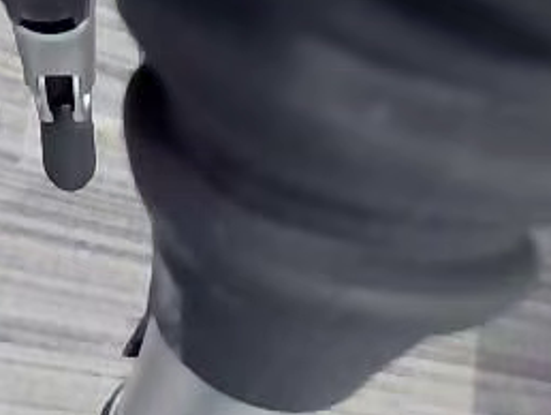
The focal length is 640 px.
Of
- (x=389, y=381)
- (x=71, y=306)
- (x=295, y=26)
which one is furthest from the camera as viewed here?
(x=389, y=381)

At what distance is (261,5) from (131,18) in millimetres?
17

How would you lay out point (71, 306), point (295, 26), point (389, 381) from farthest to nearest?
point (389, 381) > point (71, 306) > point (295, 26)

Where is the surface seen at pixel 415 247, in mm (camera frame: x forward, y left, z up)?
(72, -14, -4)

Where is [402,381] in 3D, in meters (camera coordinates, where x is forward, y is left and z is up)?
(0.773, -0.143, -0.201)

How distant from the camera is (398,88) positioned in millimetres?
59

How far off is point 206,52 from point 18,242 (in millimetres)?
565

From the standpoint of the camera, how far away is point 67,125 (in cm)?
18.3

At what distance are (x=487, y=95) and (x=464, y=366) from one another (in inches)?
32.01

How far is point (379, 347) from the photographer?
3.31 inches

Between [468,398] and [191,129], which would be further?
[468,398]

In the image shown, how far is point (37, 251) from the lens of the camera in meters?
0.581

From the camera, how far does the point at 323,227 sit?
0.069m

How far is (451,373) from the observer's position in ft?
2.656

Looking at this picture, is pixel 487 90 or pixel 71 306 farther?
pixel 71 306

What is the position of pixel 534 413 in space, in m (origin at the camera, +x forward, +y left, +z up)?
(0.866, -0.315, -0.258)

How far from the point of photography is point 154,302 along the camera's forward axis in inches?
3.63

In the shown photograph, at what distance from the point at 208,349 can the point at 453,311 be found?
0.105 ft

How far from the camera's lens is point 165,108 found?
0.068m

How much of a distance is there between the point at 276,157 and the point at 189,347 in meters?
0.039

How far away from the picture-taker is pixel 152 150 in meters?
0.072

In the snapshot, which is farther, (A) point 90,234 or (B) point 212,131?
(A) point 90,234

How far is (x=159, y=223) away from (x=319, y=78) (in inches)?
1.15
